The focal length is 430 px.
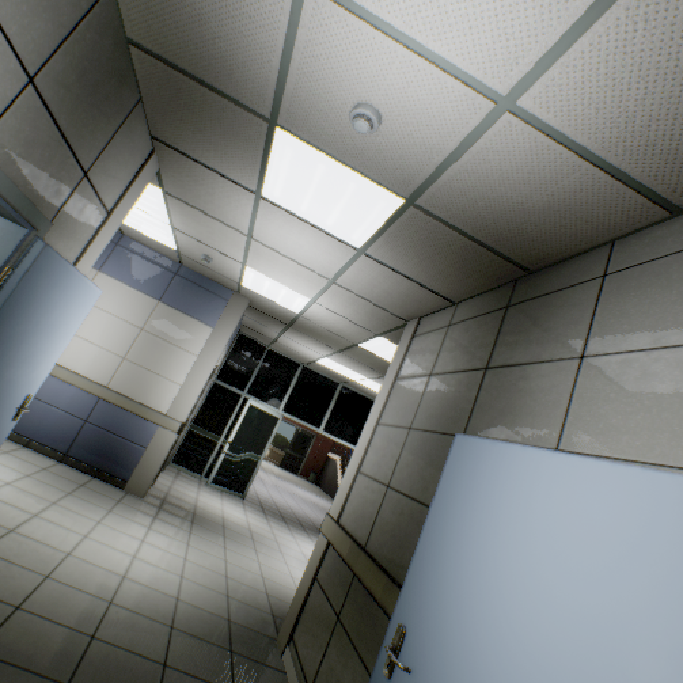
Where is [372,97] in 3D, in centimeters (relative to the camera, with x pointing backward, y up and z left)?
(-210, 124, -16)

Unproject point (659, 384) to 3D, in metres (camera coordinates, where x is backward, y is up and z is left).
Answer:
(-1.79, -0.16, -1.26)

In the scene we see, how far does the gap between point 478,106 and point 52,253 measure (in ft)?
8.77

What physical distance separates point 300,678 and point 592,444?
9.51 ft

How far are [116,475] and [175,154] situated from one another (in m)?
4.76

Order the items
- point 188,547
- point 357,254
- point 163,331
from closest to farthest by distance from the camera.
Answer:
point 357,254 → point 188,547 → point 163,331

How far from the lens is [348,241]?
3.67 meters

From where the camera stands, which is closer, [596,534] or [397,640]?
[596,534]

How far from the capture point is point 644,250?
218 cm

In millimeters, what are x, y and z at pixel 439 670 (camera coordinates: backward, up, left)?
(-1931, -1347, -400)

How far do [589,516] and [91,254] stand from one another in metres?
3.73

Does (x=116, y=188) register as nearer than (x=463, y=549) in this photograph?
No

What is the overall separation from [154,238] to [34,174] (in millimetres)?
3927

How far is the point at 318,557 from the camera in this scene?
4.13 m

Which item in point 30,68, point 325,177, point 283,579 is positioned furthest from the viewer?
point 283,579

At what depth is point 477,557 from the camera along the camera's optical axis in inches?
79.5

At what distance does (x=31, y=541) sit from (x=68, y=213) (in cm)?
273

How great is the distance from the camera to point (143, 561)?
433 centimetres

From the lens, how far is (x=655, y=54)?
4.77ft

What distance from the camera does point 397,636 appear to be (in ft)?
7.27

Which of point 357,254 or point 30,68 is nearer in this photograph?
point 30,68

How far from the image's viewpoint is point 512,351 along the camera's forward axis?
283 cm

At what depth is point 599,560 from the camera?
61.2 inches
